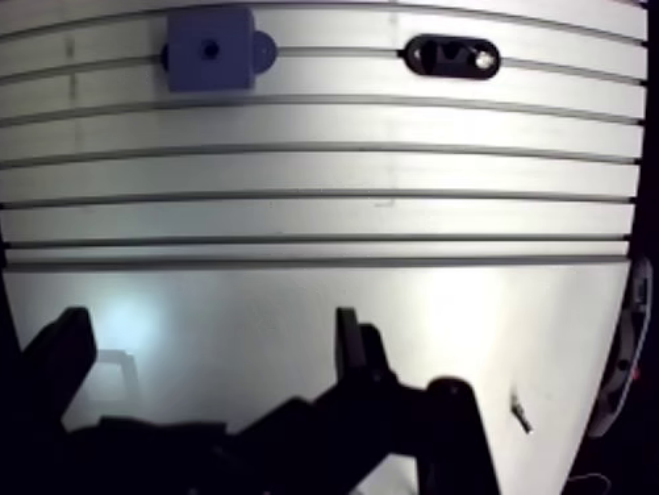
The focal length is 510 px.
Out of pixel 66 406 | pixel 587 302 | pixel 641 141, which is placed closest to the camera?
pixel 66 406

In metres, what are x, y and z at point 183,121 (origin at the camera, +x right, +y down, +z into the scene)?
(-0.151, -0.132, 0.501)

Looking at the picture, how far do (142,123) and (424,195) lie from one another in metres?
0.314

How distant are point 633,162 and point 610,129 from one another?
0.198 ft

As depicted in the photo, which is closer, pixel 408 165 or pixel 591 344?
pixel 408 165

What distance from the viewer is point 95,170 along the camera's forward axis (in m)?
0.509

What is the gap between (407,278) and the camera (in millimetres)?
563

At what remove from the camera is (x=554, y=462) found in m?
0.676

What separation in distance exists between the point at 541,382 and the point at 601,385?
11.6 cm

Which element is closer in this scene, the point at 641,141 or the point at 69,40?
the point at 69,40

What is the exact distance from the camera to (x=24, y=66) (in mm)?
462

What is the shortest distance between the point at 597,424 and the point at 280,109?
2.069ft

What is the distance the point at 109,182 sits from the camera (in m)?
0.515

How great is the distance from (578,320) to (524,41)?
1.156ft

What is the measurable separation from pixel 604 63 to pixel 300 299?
456 millimetres

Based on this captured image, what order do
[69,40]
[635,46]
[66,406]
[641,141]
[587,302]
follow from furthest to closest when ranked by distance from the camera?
[587,302], [641,141], [635,46], [69,40], [66,406]

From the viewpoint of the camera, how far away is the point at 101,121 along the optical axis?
49.3 cm

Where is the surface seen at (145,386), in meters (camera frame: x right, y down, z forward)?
(-0.230, 0.174, 0.586)

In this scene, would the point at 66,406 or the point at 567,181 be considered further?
the point at 567,181

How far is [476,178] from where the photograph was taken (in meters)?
0.541

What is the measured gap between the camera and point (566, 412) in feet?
2.112

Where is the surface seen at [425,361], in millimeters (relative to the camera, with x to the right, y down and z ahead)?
(119, 139, 604)

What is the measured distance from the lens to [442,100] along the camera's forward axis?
1.696ft
